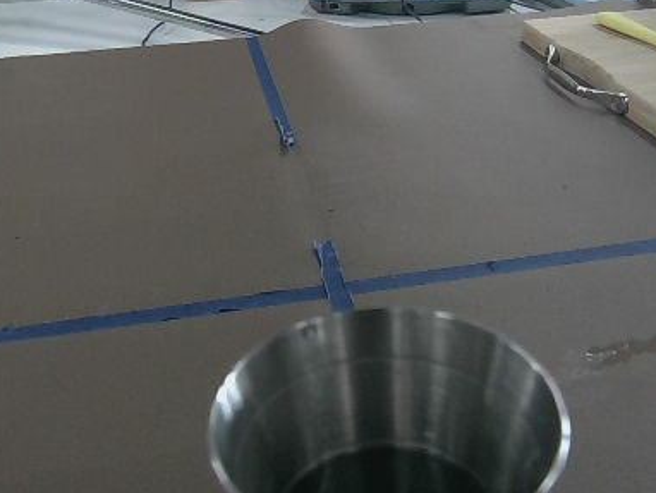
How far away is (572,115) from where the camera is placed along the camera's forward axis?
500mm

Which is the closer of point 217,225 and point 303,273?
point 303,273

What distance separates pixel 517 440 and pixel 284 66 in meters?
0.487

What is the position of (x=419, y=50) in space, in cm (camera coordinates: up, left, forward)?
(15.8, -7.4, 63.5)

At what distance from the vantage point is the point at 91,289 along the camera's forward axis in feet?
1.163

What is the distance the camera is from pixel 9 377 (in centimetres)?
30.6

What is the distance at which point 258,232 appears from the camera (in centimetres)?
39.1

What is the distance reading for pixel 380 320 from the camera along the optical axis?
0.612 feet

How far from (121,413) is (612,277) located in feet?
0.683

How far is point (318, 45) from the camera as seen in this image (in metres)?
0.650

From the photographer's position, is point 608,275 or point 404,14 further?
point 404,14

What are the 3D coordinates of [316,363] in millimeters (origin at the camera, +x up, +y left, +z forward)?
(-26, 2, 177)

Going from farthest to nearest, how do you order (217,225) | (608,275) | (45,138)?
(45,138)
(217,225)
(608,275)

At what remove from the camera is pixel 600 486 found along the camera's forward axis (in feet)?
0.809

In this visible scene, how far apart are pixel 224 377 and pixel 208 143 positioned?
221 millimetres

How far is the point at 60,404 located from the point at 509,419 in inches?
7.18

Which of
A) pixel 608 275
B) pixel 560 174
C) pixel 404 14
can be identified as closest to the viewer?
pixel 608 275

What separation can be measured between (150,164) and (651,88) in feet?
1.015

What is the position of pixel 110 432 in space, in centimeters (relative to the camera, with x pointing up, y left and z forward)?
(-6.3, 7.4, 27.8)

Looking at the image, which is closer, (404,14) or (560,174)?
(560,174)

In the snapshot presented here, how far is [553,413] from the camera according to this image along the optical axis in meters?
0.159

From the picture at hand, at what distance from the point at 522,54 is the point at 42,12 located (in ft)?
2.862

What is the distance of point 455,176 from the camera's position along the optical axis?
43.5 centimetres
